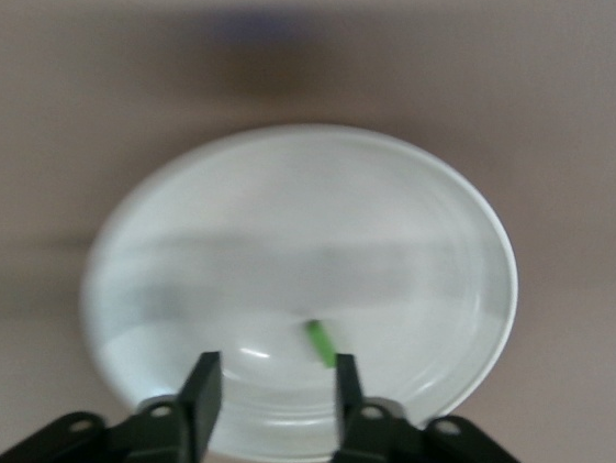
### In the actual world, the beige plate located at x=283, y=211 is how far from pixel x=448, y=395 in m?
That's roughly 0.138 meters.

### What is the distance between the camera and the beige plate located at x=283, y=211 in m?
It's 0.192 meters away.

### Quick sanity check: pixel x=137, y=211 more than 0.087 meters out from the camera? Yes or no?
yes

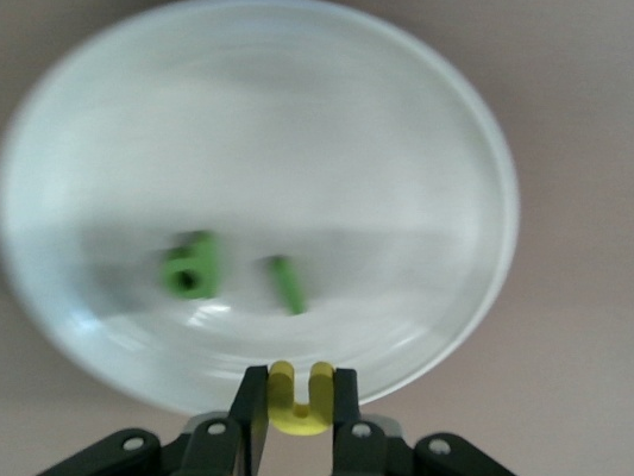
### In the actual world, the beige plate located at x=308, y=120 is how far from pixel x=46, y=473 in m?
That's roughly 0.134 meters.

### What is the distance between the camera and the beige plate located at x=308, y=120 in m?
It's 0.177 meters away.

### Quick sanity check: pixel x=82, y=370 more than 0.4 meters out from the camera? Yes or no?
no

